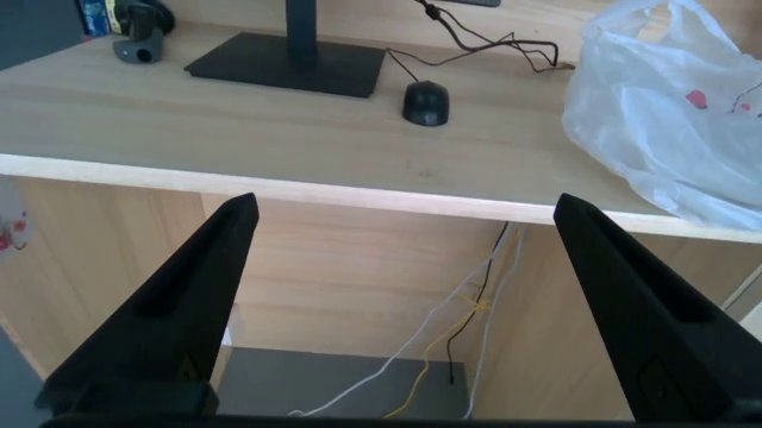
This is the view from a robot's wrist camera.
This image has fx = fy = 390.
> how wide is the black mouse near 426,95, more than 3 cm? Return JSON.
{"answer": true}
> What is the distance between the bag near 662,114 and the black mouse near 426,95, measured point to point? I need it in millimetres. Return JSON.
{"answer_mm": 218}
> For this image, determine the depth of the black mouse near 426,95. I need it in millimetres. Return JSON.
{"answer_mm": 428}
